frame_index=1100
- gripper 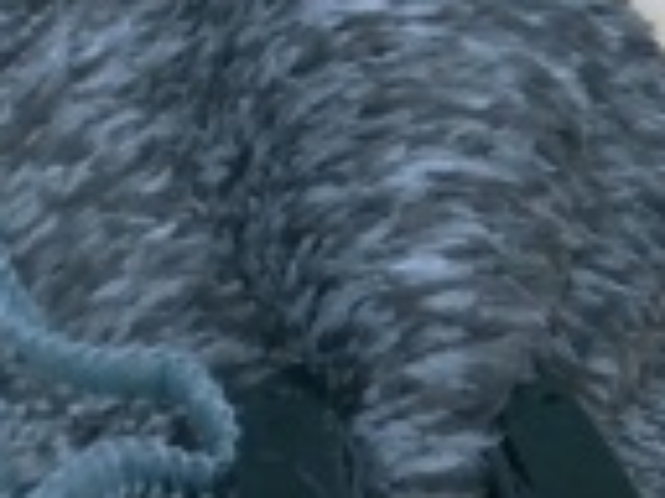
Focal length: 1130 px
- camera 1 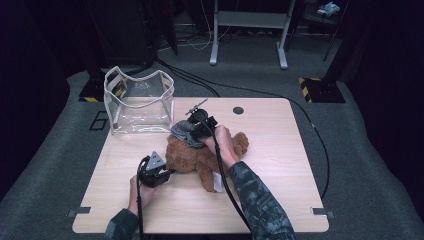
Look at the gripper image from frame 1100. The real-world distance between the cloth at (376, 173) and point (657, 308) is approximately 4.3 cm.
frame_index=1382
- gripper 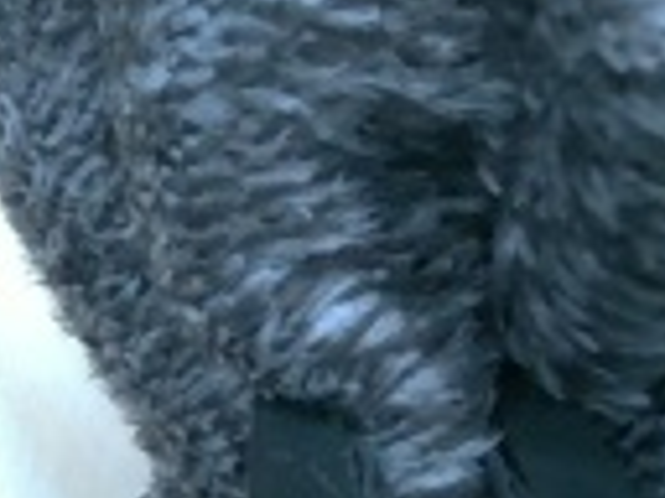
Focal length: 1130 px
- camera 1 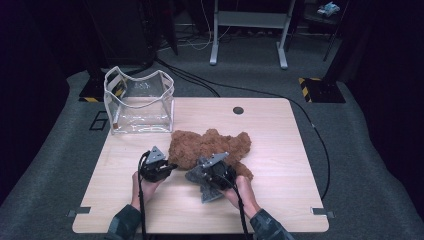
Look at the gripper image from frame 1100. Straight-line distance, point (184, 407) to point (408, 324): 2.9 cm.
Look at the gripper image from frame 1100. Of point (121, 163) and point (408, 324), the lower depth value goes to point (408, 324).
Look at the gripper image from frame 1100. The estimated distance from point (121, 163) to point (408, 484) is 6.5 cm.
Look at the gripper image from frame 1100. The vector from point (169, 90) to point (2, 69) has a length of 2.4 cm.
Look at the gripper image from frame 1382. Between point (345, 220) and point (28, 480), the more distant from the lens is point (28, 480).
